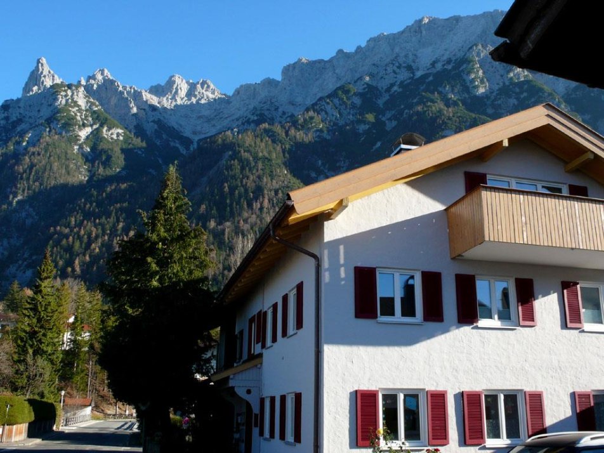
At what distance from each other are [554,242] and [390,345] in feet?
14.6

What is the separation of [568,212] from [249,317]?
45.8ft

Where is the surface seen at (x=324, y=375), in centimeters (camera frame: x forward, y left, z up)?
(1302, -49, -326)

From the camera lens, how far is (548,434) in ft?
32.8

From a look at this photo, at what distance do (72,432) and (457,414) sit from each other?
4395cm

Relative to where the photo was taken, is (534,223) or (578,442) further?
(534,223)

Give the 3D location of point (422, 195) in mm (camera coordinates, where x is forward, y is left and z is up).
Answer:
(15125, -3053, 797)

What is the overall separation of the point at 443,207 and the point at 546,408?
541cm

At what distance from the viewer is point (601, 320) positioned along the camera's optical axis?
1566 centimetres

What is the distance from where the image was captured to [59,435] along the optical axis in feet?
145

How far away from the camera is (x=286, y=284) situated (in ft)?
57.0

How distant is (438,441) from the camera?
13.2m

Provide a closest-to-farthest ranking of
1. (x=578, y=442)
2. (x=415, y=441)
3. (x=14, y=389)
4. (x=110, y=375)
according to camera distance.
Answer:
(x=578, y=442) → (x=415, y=441) → (x=110, y=375) → (x=14, y=389)

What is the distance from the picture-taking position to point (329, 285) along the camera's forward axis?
13.7 meters

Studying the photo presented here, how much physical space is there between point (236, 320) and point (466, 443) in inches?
666

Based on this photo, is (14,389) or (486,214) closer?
(486,214)

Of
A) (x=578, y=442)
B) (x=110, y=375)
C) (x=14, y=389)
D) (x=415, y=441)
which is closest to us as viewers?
(x=578, y=442)

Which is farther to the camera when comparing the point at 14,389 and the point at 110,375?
the point at 14,389

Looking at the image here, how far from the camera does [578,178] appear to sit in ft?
54.6

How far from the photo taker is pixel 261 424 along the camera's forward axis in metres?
18.8

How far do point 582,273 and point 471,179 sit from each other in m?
3.85

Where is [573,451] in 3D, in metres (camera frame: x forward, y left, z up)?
(8.36, -3.82, -3.16)

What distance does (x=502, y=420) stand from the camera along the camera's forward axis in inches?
550
